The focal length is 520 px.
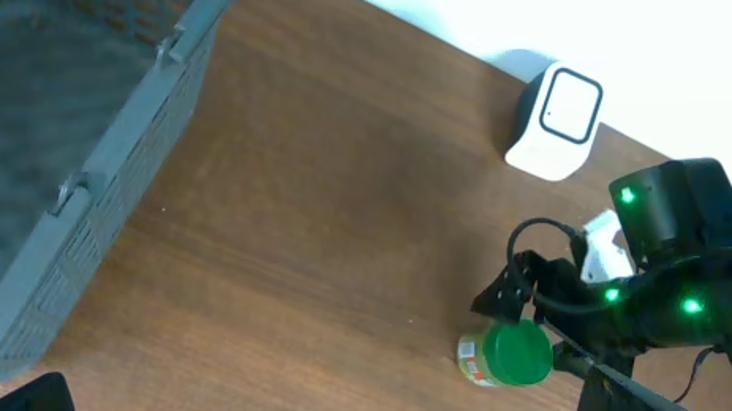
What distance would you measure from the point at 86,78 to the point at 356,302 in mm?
383

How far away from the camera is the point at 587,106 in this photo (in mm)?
675

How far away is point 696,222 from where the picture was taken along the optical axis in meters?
0.359

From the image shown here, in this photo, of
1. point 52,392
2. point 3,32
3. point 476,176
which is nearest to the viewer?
point 52,392

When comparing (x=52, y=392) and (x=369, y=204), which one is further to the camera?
(x=369, y=204)

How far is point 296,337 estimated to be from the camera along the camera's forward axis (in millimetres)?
536

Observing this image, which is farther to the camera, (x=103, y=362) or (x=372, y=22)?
(x=372, y=22)

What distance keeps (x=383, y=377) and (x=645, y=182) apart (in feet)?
1.059

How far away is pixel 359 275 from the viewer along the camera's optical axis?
1.912 feet

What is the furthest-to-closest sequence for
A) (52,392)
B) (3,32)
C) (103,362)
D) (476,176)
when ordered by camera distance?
(476,176) > (3,32) > (103,362) > (52,392)

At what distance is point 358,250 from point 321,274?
0.173 ft

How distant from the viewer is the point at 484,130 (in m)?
0.711

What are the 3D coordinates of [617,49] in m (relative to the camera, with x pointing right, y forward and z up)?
(0.321, 0.684, 0.200)

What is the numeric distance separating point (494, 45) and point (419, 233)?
30.0 cm

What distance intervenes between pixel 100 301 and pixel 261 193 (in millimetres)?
201

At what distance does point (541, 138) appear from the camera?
0.657m

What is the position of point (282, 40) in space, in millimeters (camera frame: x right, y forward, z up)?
(-108, 654, 211)

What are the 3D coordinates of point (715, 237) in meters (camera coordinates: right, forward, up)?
(0.231, 0.354, -0.022)

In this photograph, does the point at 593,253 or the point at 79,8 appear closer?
the point at 593,253

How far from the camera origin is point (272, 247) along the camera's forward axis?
560 mm

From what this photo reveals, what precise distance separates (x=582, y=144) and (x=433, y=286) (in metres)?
0.266

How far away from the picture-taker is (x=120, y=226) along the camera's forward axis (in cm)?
47.8

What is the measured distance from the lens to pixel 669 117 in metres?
0.753
